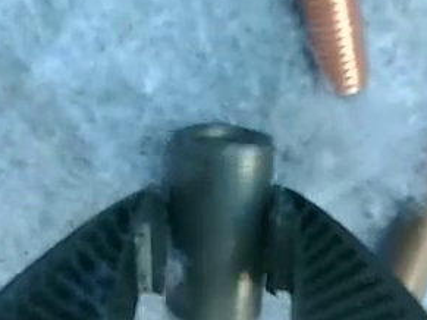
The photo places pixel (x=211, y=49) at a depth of 11.6cm.
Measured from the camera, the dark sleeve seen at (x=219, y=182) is 11.1cm away.
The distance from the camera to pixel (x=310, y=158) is 12.5cm.
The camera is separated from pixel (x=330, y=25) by 10.6cm.
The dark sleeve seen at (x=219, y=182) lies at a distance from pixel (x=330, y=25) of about 3.2cm.
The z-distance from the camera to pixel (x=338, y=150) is 12.4cm.
